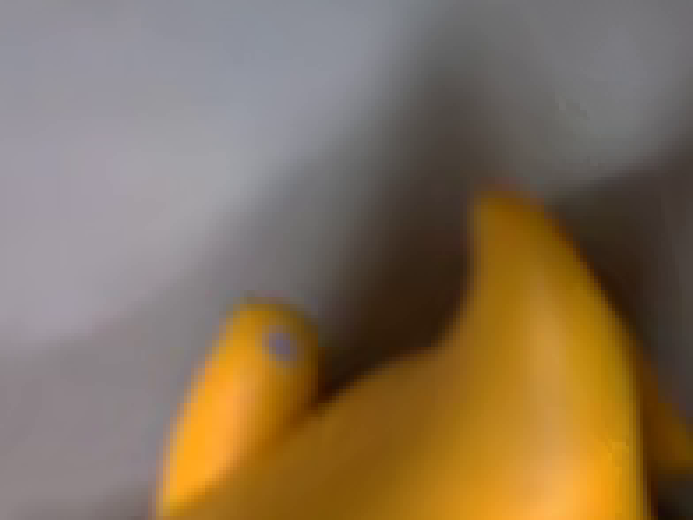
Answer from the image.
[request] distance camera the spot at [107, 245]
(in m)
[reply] about 0.183 m
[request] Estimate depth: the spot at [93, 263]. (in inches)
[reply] about 7.2 in
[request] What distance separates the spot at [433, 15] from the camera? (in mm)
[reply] about 165 mm
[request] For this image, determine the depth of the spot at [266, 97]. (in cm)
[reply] about 17.2 cm
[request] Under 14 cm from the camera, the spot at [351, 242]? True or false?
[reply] false
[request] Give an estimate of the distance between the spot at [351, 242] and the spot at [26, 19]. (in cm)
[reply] about 5.5 cm
